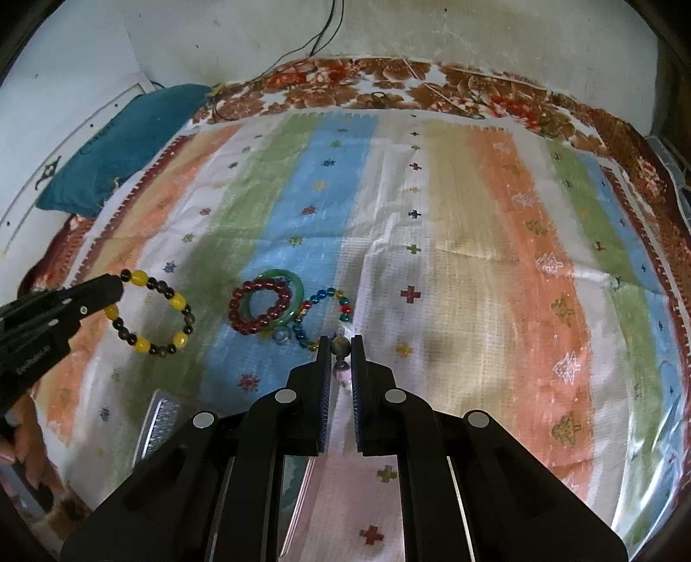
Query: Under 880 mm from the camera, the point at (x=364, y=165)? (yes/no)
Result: yes
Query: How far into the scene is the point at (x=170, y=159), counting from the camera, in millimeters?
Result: 539
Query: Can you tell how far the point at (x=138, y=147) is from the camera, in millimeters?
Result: 522
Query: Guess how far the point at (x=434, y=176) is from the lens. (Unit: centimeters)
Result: 36.7
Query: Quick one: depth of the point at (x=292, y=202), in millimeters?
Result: 368
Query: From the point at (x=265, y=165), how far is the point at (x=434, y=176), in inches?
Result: 11.4
